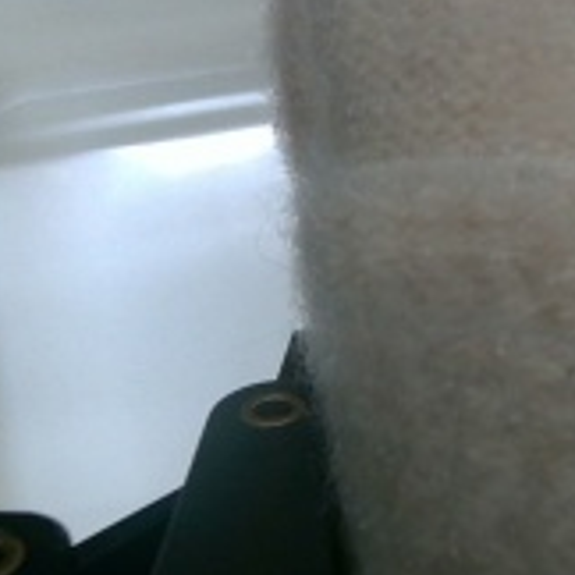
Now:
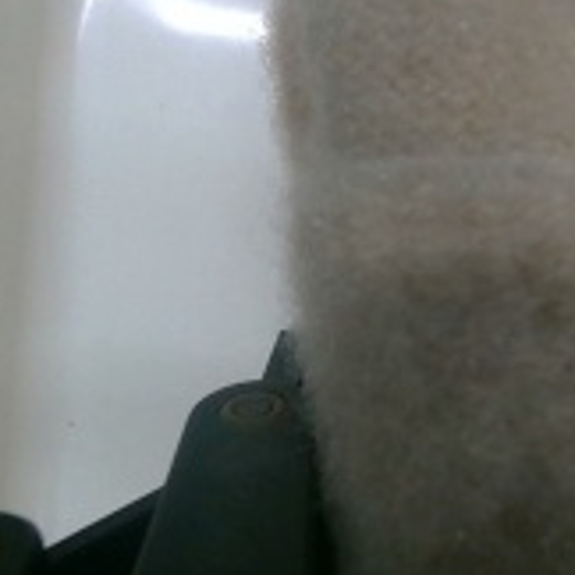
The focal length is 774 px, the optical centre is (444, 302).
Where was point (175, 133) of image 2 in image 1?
[56, 351]
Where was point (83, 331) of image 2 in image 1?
[29, 478]
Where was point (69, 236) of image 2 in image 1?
[9, 426]
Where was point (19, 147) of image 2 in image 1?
out of view
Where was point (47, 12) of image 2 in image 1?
out of view
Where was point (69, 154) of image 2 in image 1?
out of view
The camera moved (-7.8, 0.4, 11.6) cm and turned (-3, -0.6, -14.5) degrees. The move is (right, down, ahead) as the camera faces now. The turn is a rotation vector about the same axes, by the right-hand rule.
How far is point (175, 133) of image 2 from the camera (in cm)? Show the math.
In image 1: (56, 351)
Lens distortion: small
Without the rotation = (56, 351) rotated by (3, 0.6, 14.5) degrees = (71, 213)
Parallax in x = 71 - 175 = -104 px
Pixels from centre = 71 - 444 = -373 px
Depth = (focal length * move right - pixels from centre * move ahead) / parallax = (774 * (-7.8) - (-373) * 11.6) / (-104) = (-6037.2 - (-4326.8)) / (-104) = -1710.4 / (-104) = 16.4 cm
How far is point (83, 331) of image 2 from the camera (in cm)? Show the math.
In image 1: (29, 478)
Lens distortion: small
Without the rotation = (29, 478) rotated by (3, 0.6, 14.5) degrees = (17, 329)
Parallax in x = 17 - 83 = -66 px
Pixels from centre = 17 - 444 = -427 px
Depth = (focal length * move right - pixels from centre * move ahead) / parallax = (774 * (-7.8) - (-427) * 11.6) / (-66) = (-6037.2 - (-4953.2)) / (-66) = -1084 / (-66) = 16.4 cm
